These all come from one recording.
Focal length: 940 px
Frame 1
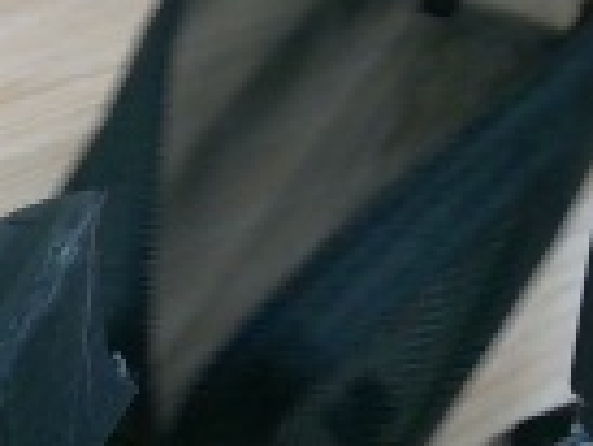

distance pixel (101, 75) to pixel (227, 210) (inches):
2.5
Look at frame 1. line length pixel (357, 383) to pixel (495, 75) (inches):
6.5
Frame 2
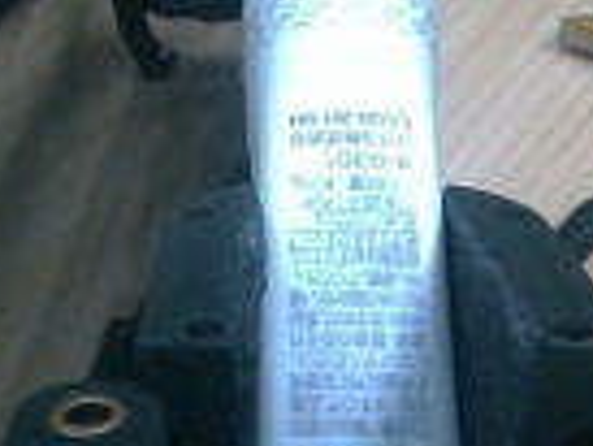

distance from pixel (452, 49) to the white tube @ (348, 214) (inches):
8.6
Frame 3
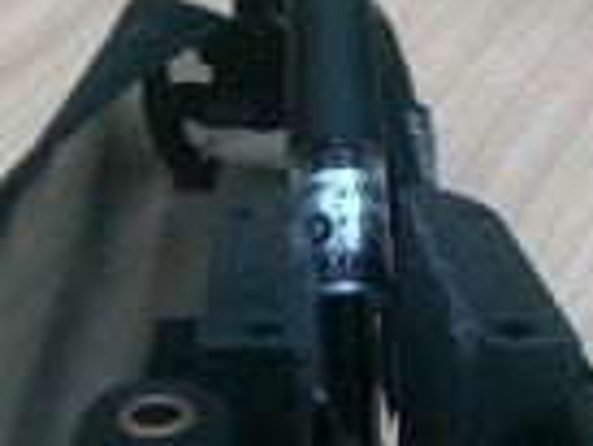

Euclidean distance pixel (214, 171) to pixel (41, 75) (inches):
2.7
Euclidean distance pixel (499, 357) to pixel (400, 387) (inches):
0.9
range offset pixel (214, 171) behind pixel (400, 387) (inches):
6.4
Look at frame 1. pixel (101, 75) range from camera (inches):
10.7
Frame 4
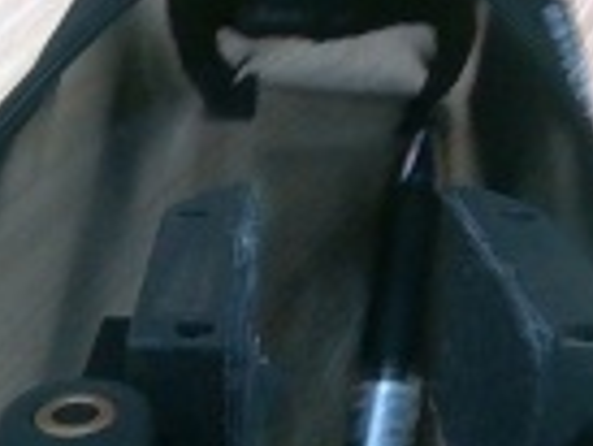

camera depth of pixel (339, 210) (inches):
7.7
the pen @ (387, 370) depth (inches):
6.6
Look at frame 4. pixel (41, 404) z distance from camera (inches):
2.9
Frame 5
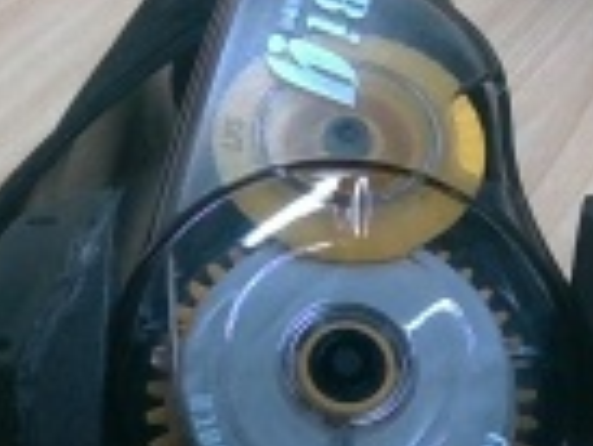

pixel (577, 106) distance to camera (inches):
9.9
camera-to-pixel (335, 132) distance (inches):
3.9
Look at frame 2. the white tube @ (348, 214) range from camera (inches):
4.1
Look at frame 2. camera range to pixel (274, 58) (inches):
4.6
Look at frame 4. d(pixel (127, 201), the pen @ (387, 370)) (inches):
2.7
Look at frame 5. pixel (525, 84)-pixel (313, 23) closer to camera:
pixel (313, 23)
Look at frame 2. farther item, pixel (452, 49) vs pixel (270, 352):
pixel (452, 49)
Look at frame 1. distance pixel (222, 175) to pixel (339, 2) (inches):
2.4
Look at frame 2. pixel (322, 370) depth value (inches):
3.7
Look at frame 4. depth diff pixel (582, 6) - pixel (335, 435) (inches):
1.9
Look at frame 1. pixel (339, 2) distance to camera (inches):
10.5
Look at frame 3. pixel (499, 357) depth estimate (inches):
3.0
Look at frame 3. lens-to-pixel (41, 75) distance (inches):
11.2
